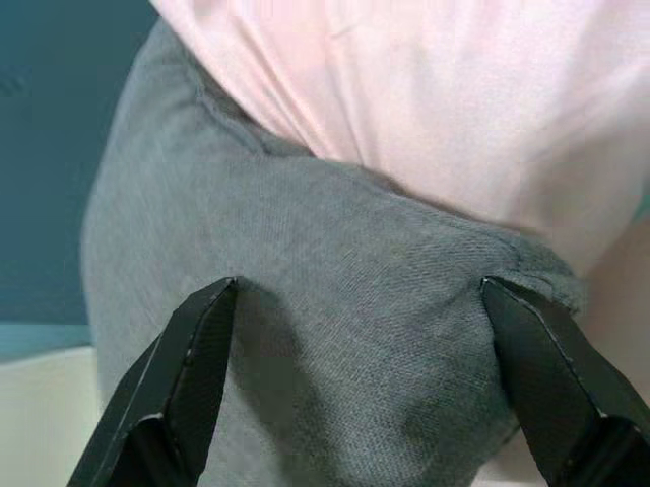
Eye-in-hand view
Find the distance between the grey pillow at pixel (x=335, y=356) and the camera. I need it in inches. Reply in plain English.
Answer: The range from the camera to the grey pillow at pixel (x=335, y=356) is 3.9 in.
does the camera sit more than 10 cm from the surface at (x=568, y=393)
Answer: nope
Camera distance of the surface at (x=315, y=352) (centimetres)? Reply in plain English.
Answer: From the lens, the surface at (x=315, y=352) is about 10.2 cm away.
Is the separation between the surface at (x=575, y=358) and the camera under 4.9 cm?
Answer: nope
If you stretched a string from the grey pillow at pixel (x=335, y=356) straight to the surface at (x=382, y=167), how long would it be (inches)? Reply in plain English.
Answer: The segment joining the grey pillow at pixel (x=335, y=356) and the surface at (x=382, y=167) has a length of 2.7 in.
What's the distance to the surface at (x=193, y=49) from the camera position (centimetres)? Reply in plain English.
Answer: The surface at (x=193, y=49) has a depth from the camera of 20.5 cm.
